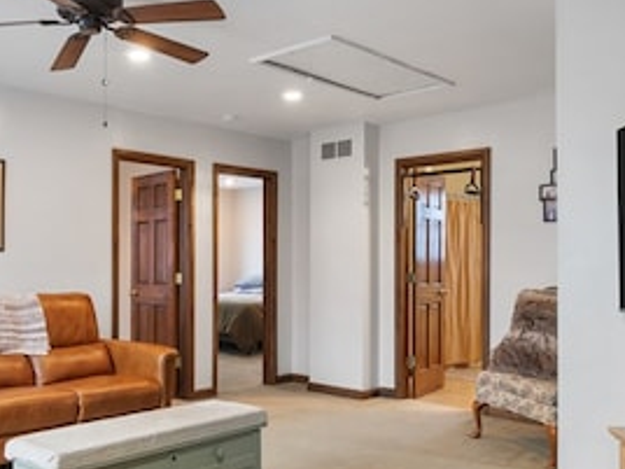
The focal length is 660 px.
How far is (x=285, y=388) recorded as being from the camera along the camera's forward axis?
6227 millimetres

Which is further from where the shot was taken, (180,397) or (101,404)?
(180,397)

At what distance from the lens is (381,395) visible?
19.4 feet

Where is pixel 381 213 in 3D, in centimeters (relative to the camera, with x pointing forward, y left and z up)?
(601, -56, 18)

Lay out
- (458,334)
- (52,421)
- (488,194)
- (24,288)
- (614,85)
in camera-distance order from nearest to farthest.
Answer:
1. (614,85)
2. (52,421)
3. (24,288)
4. (488,194)
5. (458,334)

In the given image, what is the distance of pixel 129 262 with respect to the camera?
6.41 metres

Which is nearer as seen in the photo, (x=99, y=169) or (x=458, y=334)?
(x=99, y=169)

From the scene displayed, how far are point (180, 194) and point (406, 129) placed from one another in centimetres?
203

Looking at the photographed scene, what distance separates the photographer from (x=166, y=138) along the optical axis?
5526 mm

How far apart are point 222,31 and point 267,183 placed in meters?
3.07

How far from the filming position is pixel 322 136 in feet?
20.2

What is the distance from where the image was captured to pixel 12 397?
11.5 feet

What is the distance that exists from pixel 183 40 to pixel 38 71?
45.0 inches

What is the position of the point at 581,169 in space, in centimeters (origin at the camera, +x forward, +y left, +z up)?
(303, -111, 27)

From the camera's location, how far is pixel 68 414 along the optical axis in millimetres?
3654

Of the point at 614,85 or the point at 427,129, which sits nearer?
the point at 614,85

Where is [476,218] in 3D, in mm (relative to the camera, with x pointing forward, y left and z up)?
(7984, -1818, 174)

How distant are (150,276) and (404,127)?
2.62 metres

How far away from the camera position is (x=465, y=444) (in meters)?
4.50

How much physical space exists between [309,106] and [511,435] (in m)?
2.83

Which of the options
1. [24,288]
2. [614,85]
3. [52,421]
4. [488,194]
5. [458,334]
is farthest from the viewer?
[458,334]

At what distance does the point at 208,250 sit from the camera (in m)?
5.84

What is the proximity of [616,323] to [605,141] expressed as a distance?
2.47ft
